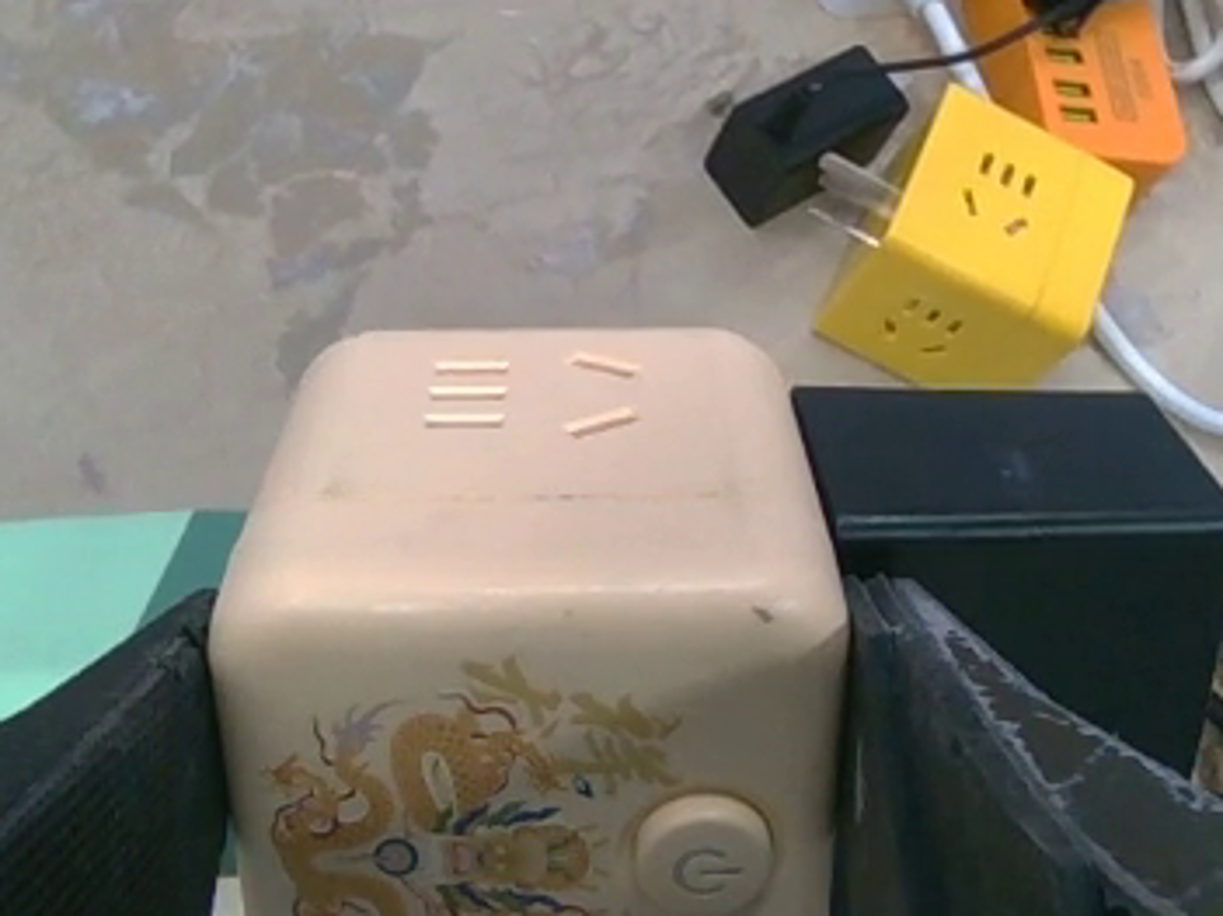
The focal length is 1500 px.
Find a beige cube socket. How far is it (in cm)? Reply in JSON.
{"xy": [531, 677], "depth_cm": 12.8}
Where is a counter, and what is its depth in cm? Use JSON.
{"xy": [15, 33], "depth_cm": 40.9}
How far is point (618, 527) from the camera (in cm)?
13.4
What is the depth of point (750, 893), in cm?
13.6
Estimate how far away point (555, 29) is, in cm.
45.5
